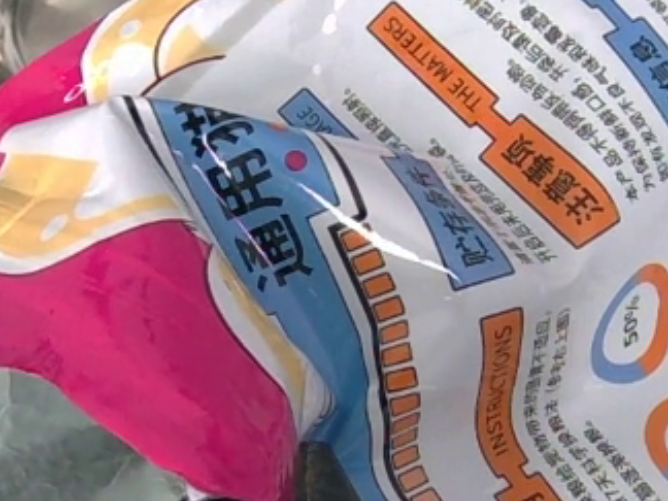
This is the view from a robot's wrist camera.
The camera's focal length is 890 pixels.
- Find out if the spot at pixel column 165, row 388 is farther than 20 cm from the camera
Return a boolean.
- false
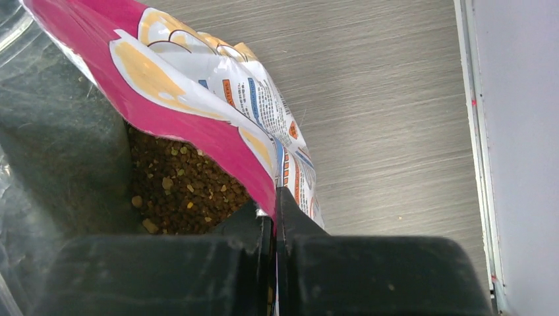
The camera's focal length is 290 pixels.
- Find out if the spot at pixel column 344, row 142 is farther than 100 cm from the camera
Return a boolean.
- false
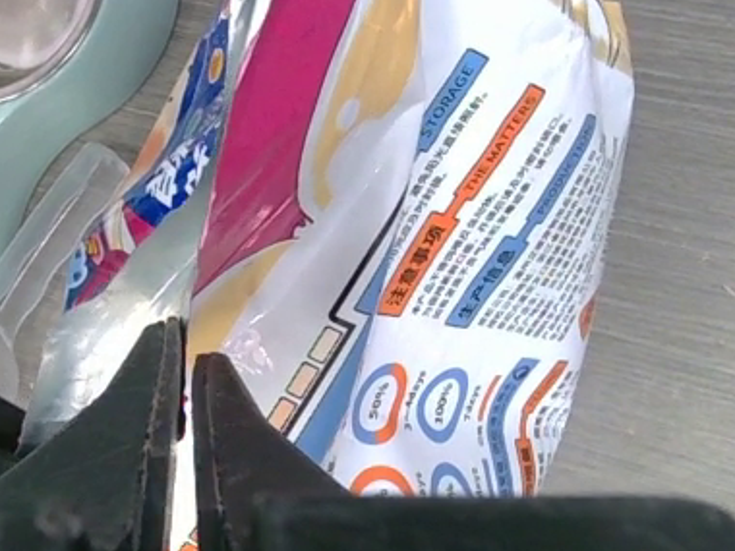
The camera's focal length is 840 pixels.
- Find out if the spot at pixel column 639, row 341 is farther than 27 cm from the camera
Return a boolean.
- true
